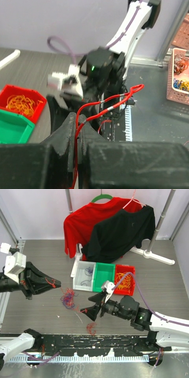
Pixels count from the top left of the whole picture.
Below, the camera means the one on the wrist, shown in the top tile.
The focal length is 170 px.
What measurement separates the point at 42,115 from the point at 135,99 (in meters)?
0.415

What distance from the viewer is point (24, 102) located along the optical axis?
2.274ft

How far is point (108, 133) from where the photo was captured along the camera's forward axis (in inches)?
26.42

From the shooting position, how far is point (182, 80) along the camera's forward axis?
0.802m

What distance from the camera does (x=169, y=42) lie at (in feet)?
2.839

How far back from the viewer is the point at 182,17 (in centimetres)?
75.5

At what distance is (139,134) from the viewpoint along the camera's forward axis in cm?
68.0

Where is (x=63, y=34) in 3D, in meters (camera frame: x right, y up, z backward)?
(-0.166, 0.312, -0.881)

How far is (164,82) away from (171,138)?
0.991 ft

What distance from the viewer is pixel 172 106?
0.779m

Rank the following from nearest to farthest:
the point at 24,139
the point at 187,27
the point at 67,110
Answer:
the point at 67,110, the point at 24,139, the point at 187,27

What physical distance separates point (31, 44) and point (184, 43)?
87.2 centimetres

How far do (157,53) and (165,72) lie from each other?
110 mm

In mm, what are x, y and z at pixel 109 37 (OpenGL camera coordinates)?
(72, 289, -878)

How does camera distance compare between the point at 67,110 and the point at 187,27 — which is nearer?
the point at 67,110

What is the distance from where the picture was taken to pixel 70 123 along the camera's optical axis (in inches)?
4.45

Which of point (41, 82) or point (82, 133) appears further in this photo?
point (41, 82)

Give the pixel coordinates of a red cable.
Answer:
(103, 107)
